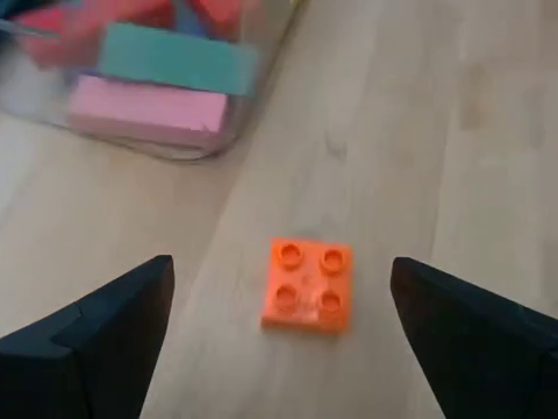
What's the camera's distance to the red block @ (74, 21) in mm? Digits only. 183
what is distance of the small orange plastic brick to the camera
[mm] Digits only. 138
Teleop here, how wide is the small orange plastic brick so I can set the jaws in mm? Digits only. 30
